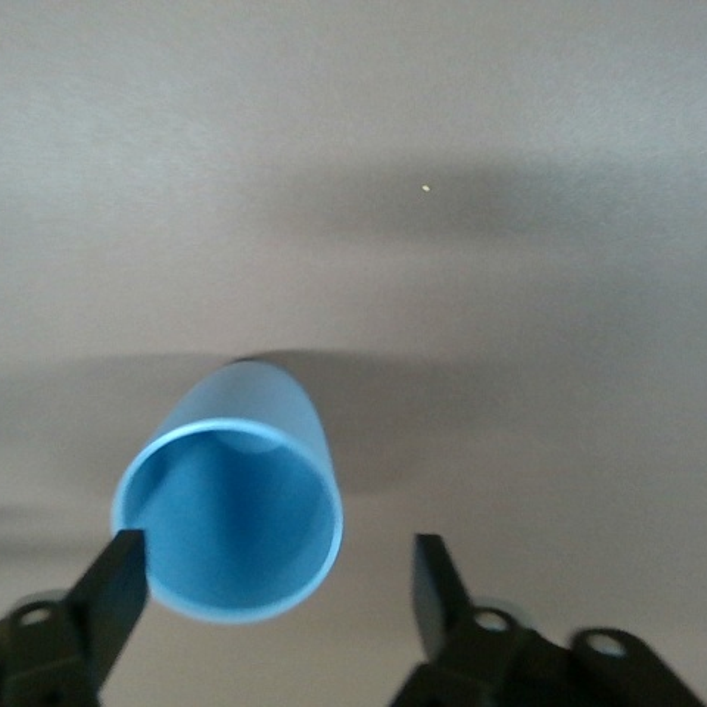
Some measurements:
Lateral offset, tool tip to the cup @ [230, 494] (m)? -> Left by 0.03 m
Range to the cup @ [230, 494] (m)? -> 0.27 m
